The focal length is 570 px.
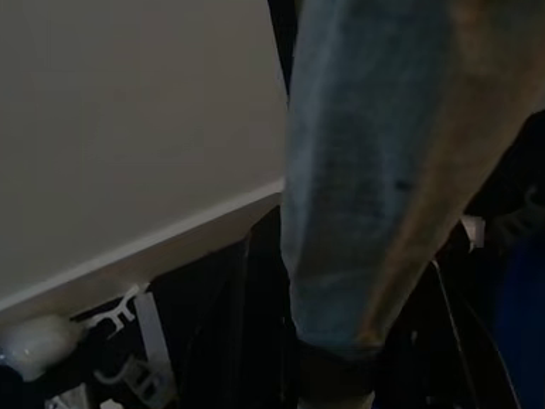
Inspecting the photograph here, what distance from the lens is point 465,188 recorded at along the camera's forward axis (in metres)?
0.06

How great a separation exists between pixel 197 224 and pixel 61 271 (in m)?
0.19

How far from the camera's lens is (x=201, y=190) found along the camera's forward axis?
74.1 cm

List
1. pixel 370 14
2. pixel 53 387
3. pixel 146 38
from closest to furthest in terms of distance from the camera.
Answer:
pixel 370 14, pixel 146 38, pixel 53 387

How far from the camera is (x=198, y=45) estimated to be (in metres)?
0.56

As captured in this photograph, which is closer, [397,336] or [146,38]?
[397,336]

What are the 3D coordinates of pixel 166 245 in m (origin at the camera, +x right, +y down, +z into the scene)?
(-0.144, 0.055, 0.783)

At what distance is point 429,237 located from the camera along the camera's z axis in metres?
0.06

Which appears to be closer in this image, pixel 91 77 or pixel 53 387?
pixel 91 77

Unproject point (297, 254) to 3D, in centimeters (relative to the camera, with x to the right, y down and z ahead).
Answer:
(0.3, 0.5, 6.3)

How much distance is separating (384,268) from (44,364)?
0.77m

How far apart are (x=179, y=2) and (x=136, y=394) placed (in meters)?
0.47

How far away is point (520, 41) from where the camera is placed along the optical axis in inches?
2.06

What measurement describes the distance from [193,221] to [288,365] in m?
0.72

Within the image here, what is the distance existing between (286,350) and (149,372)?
0.71 meters

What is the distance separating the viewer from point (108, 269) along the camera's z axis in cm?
77.2

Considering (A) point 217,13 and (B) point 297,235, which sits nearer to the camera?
(B) point 297,235

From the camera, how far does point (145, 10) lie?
512mm

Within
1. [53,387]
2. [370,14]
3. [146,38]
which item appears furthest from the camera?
[53,387]

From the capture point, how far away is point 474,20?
0.05 meters

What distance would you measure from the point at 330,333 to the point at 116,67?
1.718 ft

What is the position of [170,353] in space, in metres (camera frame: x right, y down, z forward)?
(-0.131, 0.190, 0.747)

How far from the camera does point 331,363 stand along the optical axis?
0.07 m
